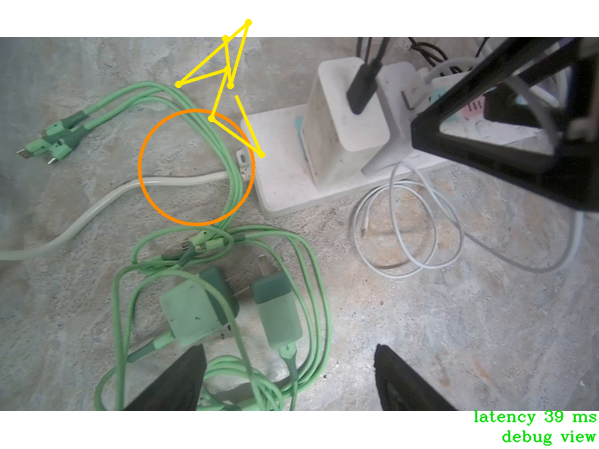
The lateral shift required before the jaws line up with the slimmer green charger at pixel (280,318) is 0.005 m left.
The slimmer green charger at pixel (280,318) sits 0.146 m from the camera.
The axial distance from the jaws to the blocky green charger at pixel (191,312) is 0.051 m.
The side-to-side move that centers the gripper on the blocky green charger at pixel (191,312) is 0.069 m left.
